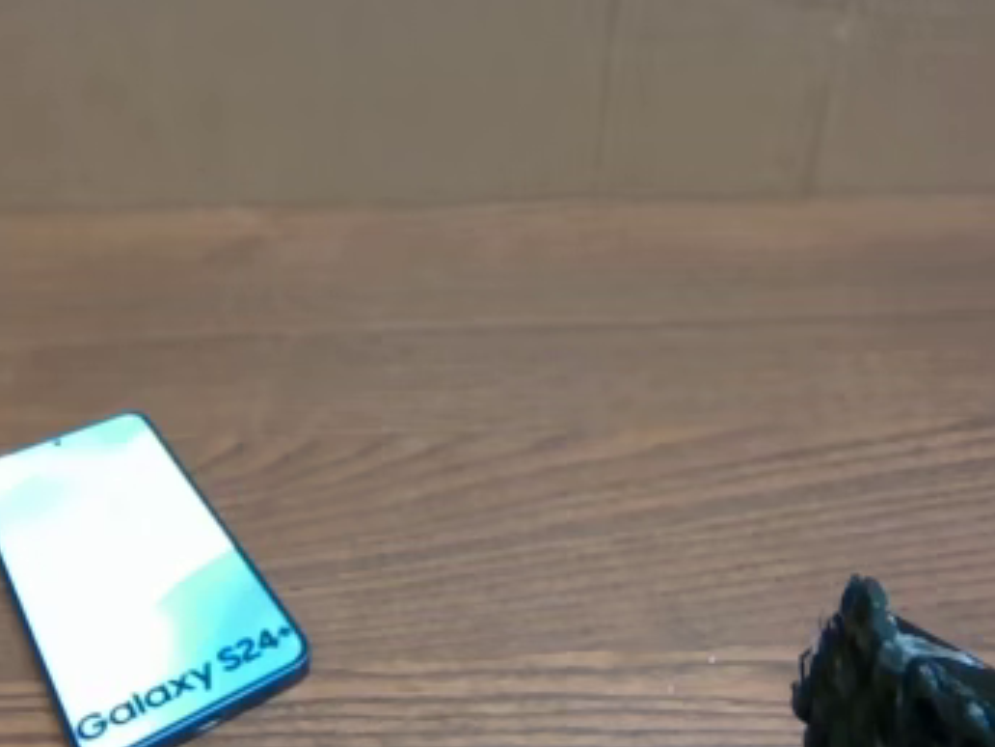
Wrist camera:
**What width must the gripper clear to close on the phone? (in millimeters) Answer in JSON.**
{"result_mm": 73}

